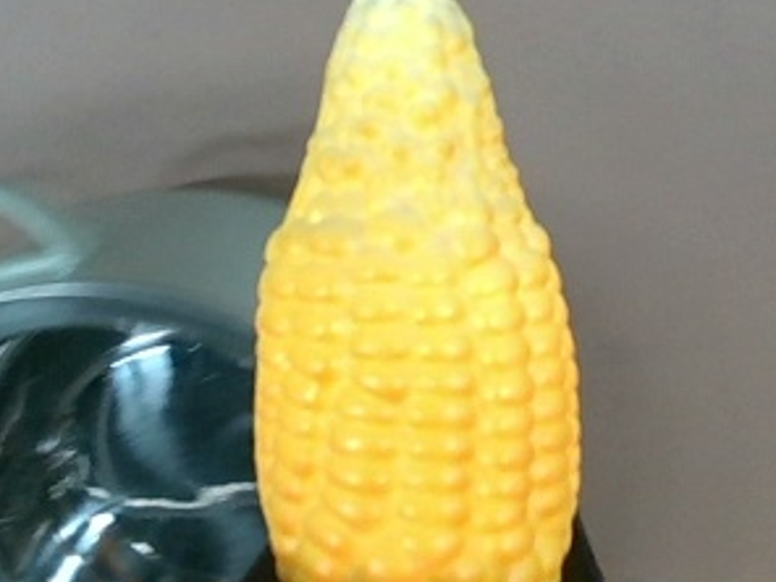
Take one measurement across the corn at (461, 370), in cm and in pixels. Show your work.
Real span ≈ 3.9 cm
Edges: (258, 370), (575, 370)
Span in the image = 575 - 258 = 317 px
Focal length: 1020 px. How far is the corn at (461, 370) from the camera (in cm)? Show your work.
Depth = focal length × real span / span in the image = 1020 × 3.9 / 317 = 12.5 cm
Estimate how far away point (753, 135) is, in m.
0.43
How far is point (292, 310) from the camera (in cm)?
12.1
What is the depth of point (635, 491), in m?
0.47
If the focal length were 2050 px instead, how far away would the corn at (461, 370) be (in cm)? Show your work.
Depth = focal length × real span / span in the image = 2050 × 3.9 / 317 = 25.2 cm
